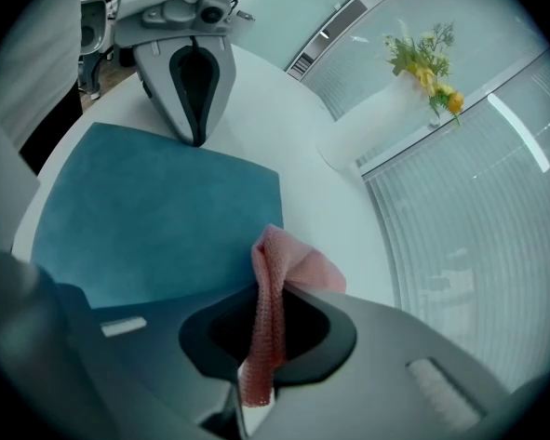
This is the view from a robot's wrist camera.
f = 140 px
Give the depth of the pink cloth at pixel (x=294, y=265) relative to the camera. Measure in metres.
The depth is 0.116 m.
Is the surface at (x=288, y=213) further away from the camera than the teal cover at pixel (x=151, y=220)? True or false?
true
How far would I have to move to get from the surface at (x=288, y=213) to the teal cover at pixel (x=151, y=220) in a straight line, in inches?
Around 5.2 in.
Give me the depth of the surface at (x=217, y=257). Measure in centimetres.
Approximately 9.8 cm.
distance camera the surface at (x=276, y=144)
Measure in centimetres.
20.2 cm or so.
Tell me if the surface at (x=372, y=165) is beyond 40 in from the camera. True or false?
false
